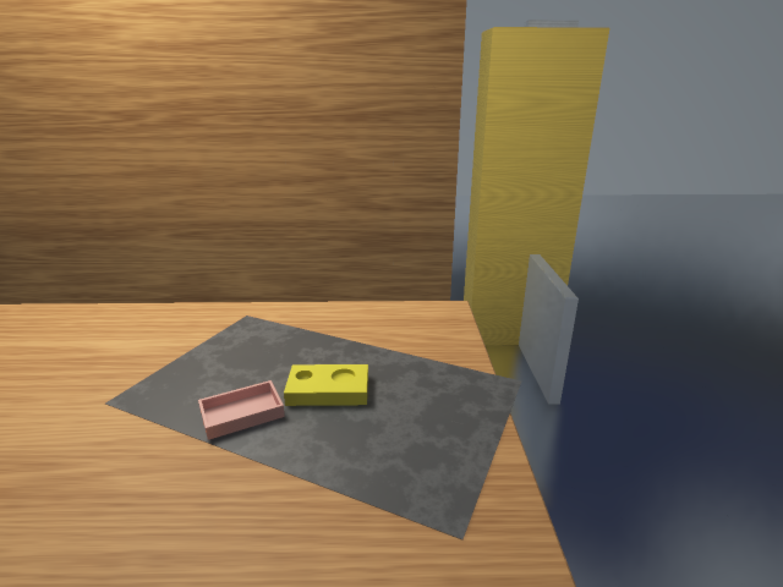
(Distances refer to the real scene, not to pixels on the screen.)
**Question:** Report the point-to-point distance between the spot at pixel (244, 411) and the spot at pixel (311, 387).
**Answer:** about 7.7 centimeters

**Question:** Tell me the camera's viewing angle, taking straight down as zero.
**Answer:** about 66 deg

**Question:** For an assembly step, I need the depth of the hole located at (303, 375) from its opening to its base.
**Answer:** about 0.8 centimeters

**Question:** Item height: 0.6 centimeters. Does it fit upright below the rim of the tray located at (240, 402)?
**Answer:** yep

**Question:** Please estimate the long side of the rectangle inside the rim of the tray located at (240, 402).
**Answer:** about 7.5 centimeters

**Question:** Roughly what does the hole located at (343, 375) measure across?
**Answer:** about 2.9 centimeters

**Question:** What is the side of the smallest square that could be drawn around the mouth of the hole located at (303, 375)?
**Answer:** about 2.0 centimeters

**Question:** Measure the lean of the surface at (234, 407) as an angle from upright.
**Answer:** about 88 deg

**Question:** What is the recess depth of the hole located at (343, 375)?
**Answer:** about 0.6 centimeters

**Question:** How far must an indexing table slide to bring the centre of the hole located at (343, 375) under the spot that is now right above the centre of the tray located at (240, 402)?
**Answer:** about 11.8 centimeters

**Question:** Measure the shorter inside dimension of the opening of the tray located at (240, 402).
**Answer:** about 4.6 centimeters

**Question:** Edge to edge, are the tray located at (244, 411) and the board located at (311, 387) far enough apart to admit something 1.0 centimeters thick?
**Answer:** nope

